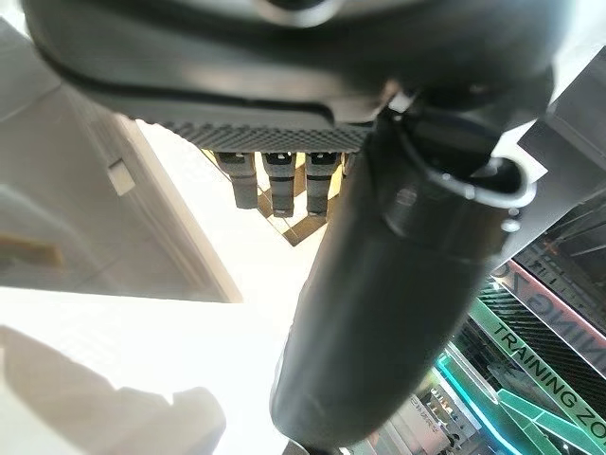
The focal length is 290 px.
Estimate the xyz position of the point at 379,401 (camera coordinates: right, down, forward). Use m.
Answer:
(0.016, 0.041, 0.073)

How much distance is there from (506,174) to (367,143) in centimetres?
2.6

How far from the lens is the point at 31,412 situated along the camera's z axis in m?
0.062

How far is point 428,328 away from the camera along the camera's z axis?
0.062 m

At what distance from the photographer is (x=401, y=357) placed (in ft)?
0.215

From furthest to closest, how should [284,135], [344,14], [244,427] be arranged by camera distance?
[244,427] → [284,135] → [344,14]

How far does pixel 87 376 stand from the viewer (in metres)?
0.077

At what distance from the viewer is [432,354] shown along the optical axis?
67 millimetres

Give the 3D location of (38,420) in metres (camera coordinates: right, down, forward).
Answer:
(-0.062, 0.041, 0.063)

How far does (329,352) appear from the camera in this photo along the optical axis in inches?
2.67

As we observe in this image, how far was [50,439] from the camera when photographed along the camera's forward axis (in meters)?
0.067

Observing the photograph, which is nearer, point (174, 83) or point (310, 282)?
point (174, 83)

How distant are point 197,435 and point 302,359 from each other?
0.069 metres

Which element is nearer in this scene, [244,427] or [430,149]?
[430,149]

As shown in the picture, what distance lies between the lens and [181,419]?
0.343 feet

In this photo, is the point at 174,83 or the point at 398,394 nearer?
the point at 174,83

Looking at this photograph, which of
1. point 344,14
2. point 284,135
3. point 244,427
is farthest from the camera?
point 244,427

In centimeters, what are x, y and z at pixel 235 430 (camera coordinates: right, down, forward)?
(-3.5, 8.2, 12.4)

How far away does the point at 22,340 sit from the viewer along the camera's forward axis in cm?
6.0

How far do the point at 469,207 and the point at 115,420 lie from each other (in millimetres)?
110

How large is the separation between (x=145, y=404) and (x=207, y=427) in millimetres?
29
